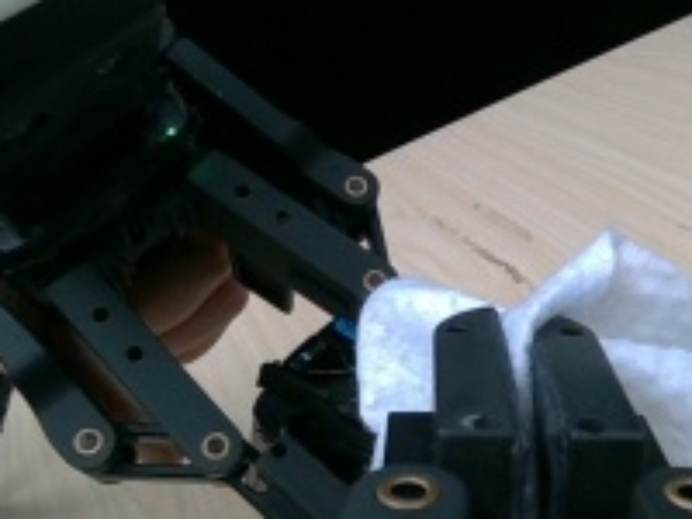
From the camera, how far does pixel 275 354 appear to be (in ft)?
1.221

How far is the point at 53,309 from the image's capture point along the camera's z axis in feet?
0.505

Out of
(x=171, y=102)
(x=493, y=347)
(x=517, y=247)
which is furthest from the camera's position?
(x=517, y=247)

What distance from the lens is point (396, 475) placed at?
0.227ft

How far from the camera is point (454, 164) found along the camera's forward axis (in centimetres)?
49.1

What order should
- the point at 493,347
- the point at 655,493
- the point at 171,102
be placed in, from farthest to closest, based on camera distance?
the point at 171,102 > the point at 493,347 > the point at 655,493

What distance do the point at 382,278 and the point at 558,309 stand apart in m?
0.054

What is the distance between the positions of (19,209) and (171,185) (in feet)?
0.096

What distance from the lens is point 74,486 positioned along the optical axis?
0.336 metres

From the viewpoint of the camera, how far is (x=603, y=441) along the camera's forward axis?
6.9cm

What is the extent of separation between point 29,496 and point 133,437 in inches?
8.99

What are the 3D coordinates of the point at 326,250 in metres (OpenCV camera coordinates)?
(-0.003, -0.002, 0.157)

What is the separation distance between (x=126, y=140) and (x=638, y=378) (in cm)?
10.7

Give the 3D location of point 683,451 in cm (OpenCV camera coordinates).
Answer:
(4.5, 2.6, 9.5)

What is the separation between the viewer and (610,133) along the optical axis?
0.459 m

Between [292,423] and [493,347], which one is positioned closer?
[493,347]

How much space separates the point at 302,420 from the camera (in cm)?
14.6

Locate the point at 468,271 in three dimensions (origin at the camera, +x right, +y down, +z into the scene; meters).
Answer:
(0.063, 0.006, 0.380)

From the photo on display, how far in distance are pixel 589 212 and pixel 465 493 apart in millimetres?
349

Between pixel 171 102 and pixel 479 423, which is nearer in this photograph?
pixel 479 423

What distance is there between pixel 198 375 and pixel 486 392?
0.311m

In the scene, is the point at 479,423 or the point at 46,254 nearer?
the point at 479,423

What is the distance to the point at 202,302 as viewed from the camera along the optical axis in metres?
0.204
